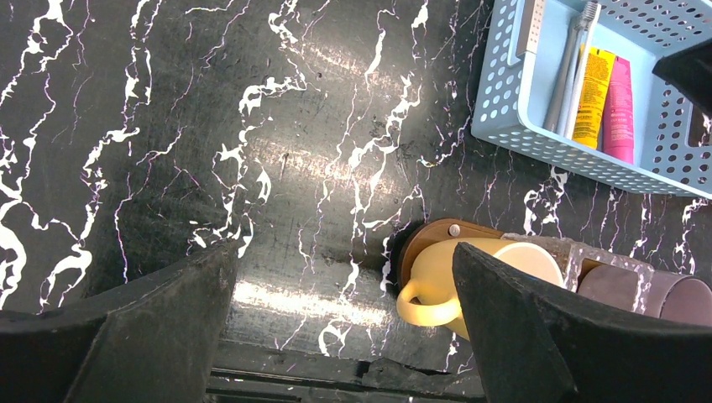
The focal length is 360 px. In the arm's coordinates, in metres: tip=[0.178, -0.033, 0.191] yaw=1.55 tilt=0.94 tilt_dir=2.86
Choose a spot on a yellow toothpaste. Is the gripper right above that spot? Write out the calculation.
Yellow toothpaste: at (599, 66)
Spot straight below the gripper: (275, 228)
Gap right in the image ~ 0.376 m
Gap up in the image ~ 0.189 m
Image right, in the arm's axes = (cos(yaw), sin(yaw)) = (cos(1.55), sin(1.55)) = (0.021, 1.000)
Image up, in the arm's axes = (-sin(yaw), cos(yaw)) = (-1.000, 0.021)
Move = gap right * image right + gap up * image up = 0.376 * (0.021, 1.000) + 0.189 * (-1.000, 0.021) = (-0.181, 0.380) m
Goal = tip + move = (0.178, -0.033) + (-0.181, 0.380) = (-0.003, 0.347) m
Distance to move = sqrt((-0.181)**2 + 0.380**2) = 0.421 m
Lined up (within 0.02 m)? 0.421 >= 0.02, so no
